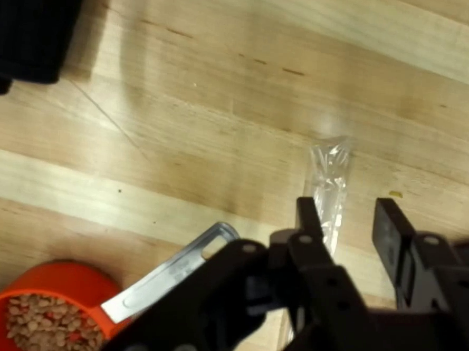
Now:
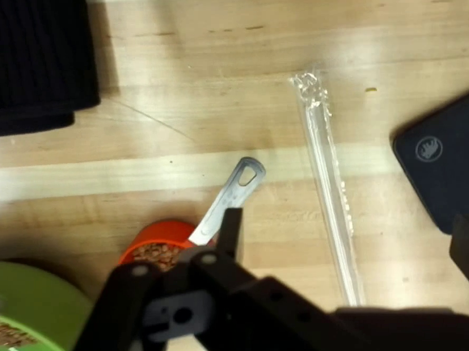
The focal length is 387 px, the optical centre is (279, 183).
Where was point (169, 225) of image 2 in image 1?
[79, 272]
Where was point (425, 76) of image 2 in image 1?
[459, 202]
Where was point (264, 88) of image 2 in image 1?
[275, 146]
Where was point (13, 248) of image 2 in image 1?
out of view
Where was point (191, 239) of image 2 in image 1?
[105, 306]
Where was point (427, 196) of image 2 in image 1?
hidden
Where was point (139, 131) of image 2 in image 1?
[94, 137]
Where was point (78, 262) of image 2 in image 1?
out of view
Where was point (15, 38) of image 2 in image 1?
out of view
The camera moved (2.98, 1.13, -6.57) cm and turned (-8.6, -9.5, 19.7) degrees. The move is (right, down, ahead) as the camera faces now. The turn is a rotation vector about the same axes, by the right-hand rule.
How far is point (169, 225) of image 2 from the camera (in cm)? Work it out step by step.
Match in image 1: (79, 272)
Lens distortion: small
Corrected for the turn = (79, 272) rotated by (8.6, 9.5, -19.7) degrees = (186, 256)
Disparity in y = 256 − 225 = 31 px
Pixels from centre = 256 − 183 = 73 px
Depth = (focal length × move down − pixels from centre × move ahead) ÷ disparity = (387 × 1.13 − 73 × (-6.57)) ÷ 31 = (437.31 − (-479.61)) ÷ 31 = 916.92 ÷ 31 = 29.6 cm
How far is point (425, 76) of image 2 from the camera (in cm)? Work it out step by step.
Match in image 1: (459, 202)
Lens distortion: small
Corrected for the turn = (459, 202) rotated by (8.6, 9.5, -19.7) degrees = (532, 63)
Disparity in x = 532 − 425 = 107 px
Pixels from centre = 532 − 279 = 253 px
Depth = (focal length × move right − pixels from centre × move ahead) ÷ disparity = (387 × 2.98 − 253 × (-6.57)) ÷ 107 = (1153.26 − (-1662.21)) ÷ 107 = 2815.47 ÷ 107 = 26.3 cm
